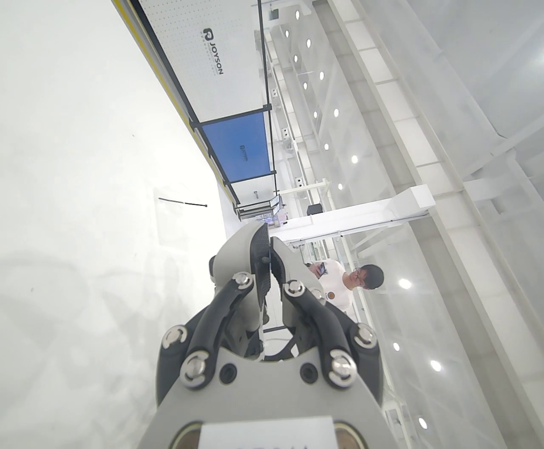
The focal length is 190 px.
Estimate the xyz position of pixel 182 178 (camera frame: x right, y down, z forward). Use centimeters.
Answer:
(-18.3, -11.0, 41.7)

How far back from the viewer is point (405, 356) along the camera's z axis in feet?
12.155

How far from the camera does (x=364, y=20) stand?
396.5 cm

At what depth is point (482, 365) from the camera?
2.596 m

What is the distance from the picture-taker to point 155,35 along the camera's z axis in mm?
1362

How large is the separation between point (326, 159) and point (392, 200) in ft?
7.725

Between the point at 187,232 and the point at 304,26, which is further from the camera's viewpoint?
the point at 304,26

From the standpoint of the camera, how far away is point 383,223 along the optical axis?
3.299 meters

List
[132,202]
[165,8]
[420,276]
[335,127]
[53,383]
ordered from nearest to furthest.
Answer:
[53,383] → [132,202] → [165,8] → [420,276] → [335,127]

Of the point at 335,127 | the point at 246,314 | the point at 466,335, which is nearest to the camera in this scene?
the point at 246,314

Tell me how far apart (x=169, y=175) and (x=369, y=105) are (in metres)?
4.863

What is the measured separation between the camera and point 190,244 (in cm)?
39.1

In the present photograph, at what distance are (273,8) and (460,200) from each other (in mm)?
5664

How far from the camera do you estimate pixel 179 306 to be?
11.78 inches

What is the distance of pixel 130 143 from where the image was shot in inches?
10.23

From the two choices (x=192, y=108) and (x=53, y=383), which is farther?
(x=192, y=108)

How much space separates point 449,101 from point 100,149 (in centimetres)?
444.3

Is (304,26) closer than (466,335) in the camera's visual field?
No

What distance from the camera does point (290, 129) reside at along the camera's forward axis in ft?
16.945

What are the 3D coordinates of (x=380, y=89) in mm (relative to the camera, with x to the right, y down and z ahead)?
(2120, -2597, 3533)

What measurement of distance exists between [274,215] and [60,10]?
3631 mm

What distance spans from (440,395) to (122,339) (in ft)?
16.542

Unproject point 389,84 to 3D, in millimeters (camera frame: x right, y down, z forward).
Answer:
(2305, -2708, 3565)
